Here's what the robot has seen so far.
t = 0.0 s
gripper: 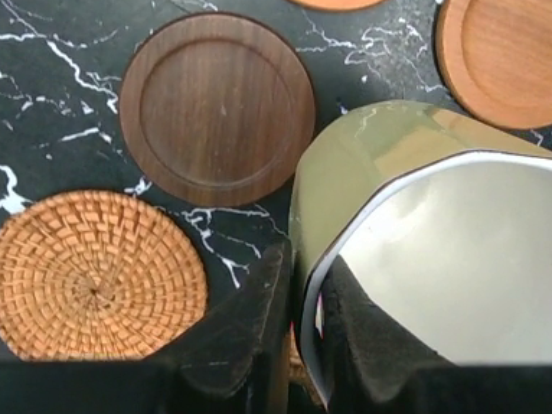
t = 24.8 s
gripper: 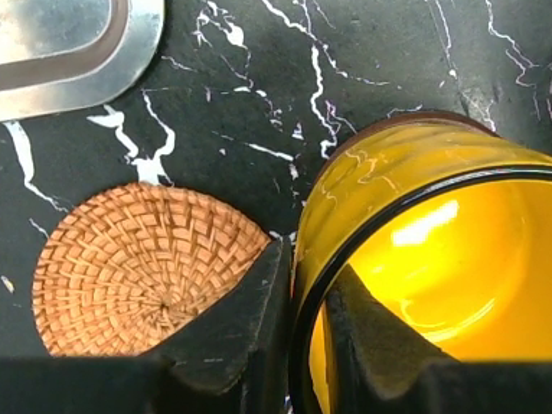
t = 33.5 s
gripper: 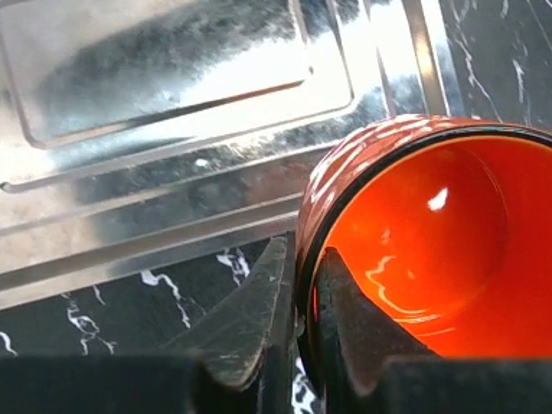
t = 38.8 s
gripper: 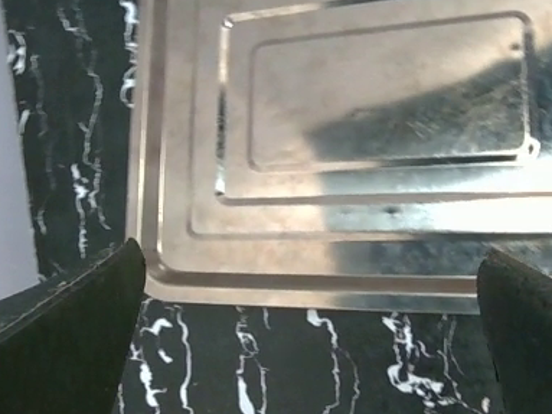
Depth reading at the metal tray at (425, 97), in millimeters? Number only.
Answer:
332
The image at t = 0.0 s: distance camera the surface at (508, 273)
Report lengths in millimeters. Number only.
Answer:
164
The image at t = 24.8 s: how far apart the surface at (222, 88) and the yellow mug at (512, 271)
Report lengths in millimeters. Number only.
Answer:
118
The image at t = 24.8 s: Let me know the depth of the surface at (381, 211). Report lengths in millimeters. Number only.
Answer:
109
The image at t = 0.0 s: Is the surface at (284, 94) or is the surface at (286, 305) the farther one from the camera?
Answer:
surface at (284, 94)
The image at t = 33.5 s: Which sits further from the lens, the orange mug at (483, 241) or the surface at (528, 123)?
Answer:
surface at (528, 123)
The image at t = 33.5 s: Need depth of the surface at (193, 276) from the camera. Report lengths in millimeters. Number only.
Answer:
356
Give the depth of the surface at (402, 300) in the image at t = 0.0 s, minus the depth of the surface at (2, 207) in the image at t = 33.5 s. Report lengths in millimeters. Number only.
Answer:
-154
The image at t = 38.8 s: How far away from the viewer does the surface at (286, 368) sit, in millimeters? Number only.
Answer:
353
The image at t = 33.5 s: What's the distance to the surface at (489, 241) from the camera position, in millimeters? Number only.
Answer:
181
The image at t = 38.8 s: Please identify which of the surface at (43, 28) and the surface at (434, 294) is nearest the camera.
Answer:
surface at (434, 294)
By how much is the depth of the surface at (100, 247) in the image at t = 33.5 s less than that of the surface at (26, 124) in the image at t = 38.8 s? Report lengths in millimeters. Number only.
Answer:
104
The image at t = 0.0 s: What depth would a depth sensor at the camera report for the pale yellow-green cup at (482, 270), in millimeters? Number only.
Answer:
174
